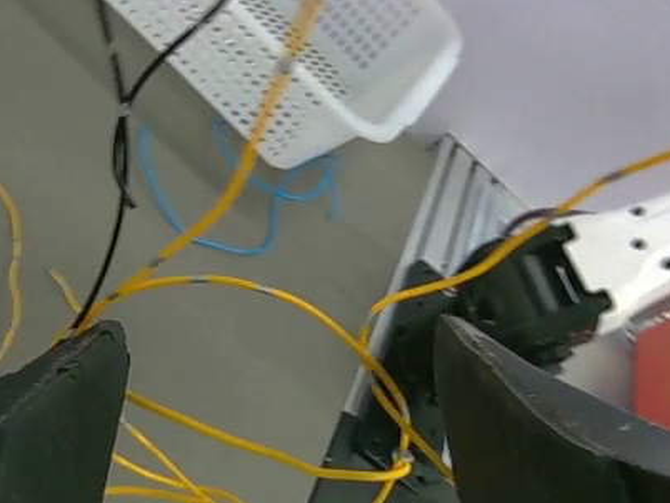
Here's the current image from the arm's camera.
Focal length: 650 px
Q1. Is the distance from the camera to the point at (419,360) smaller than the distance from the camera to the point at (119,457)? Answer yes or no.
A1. no

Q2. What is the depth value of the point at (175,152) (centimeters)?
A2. It's roughly 46.2 centimeters from the lens.

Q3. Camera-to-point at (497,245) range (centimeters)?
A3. About 41.7 centimeters.

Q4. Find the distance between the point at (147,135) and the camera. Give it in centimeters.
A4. Estimated at 45.1 centimeters.

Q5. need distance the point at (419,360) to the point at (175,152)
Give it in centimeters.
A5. I'd say 23.0 centimeters.

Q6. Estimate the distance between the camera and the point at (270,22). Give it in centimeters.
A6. Depth: 62.0 centimeters.

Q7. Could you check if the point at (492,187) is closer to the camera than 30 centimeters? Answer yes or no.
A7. no

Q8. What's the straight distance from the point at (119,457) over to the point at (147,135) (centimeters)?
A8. Somewhere around 22.7 centimeters.

